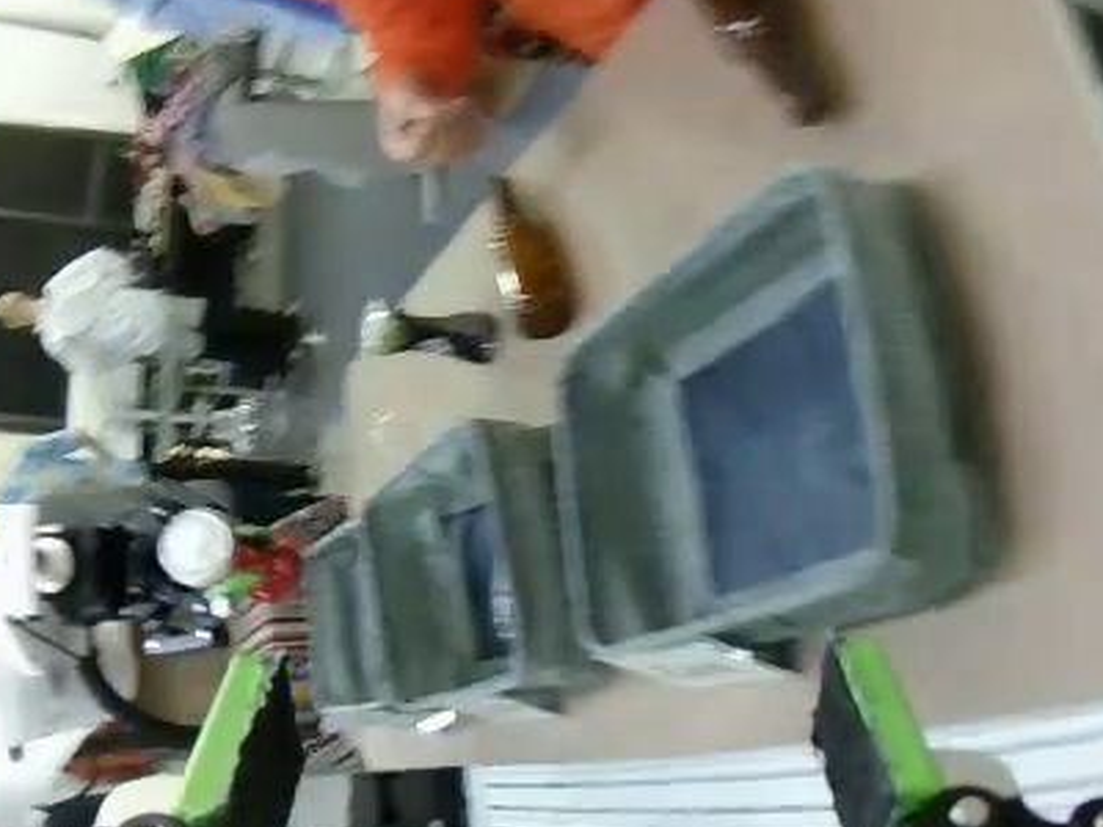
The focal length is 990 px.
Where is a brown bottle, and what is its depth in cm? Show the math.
Pixel: (533, 279)
Edges: (494, 268), (559, 246)
Size in the image = sqrt((559 - 494)^2 + (268 - 246)^2) = 69 px
True size: about 6.4 cm
Distance = focal length * true size / size in the image = 990 * 6.4 / 69 = 91.8 cm
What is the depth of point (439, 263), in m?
1.19
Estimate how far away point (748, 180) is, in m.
0.67
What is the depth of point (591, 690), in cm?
79.5
